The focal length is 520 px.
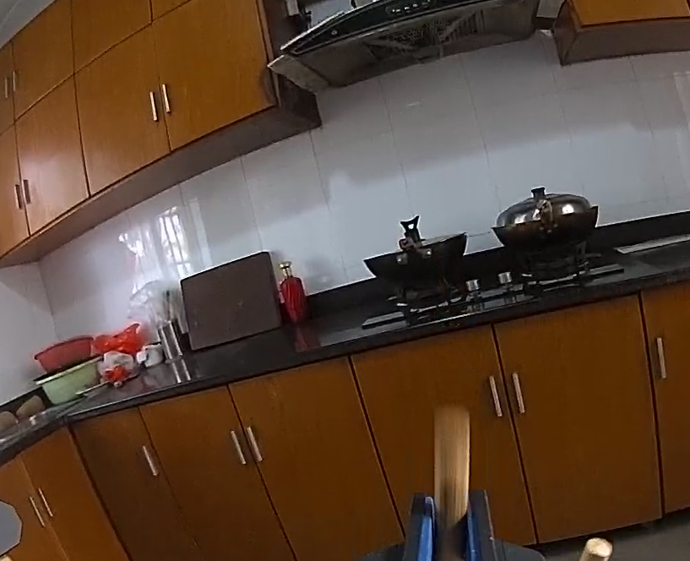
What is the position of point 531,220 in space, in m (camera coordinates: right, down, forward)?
(0.516, -0.179, 1.404)

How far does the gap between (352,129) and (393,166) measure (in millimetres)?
213

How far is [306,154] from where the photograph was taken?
1970 mm

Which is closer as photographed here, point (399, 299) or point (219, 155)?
point (399, 299)

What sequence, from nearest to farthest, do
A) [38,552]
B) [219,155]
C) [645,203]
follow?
[38,552] → [645,203] → [219,155]

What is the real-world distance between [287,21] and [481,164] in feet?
2.957

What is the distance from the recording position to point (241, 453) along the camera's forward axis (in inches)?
59.45

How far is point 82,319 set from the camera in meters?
2.396

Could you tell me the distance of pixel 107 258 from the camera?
7.559 ft

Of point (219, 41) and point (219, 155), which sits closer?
point (219, 41)

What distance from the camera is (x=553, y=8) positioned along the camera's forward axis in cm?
141.1

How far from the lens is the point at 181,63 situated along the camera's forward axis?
1.659 m

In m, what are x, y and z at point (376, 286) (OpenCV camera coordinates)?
(0.114, 0.023, 1.916)

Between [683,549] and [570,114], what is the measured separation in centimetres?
148.2

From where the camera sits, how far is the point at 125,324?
2305 mm

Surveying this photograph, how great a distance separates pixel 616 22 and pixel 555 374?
1.065 metres

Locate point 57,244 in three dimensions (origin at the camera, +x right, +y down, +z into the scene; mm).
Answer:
(-1421, -234, 2295)

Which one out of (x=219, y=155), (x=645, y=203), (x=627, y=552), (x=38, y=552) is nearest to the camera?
(x=627, y=552)

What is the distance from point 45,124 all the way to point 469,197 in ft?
5.764

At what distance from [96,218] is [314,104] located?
1073 mm

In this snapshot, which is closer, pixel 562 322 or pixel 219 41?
pixel 562 322

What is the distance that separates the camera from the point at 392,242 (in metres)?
1.905

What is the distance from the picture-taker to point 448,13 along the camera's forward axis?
1391 millimetres
